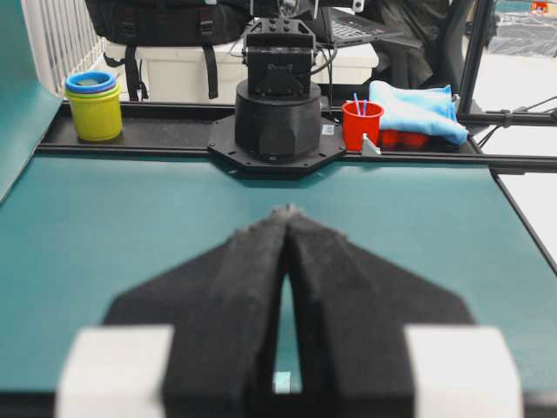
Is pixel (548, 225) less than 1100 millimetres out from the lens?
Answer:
yes
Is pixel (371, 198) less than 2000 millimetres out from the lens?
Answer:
yes
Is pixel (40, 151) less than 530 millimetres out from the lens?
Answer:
no
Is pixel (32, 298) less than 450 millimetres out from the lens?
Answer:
no
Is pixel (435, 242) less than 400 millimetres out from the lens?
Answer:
no
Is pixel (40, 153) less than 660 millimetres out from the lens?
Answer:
no
